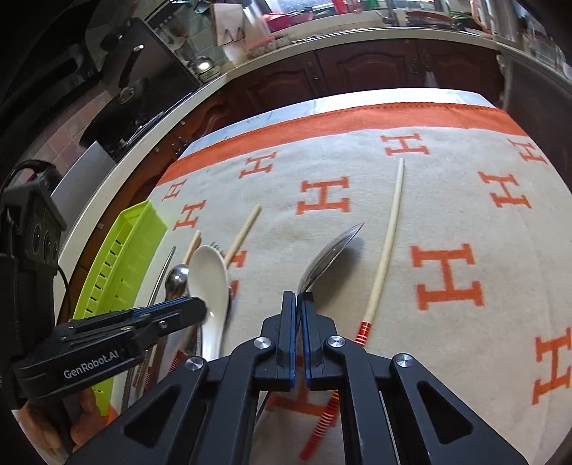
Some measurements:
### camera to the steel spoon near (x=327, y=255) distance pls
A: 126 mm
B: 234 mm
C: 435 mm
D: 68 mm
A: 126 mm

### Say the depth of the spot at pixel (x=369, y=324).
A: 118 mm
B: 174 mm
A: 118 mm

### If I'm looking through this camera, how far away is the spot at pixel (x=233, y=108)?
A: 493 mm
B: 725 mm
B: 725 mm

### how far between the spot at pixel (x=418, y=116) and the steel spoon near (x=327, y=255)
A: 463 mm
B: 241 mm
B: 241 mm

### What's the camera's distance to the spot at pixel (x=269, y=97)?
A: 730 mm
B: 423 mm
A: 730 mm

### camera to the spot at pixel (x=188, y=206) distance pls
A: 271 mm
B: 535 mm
A: 271 mm

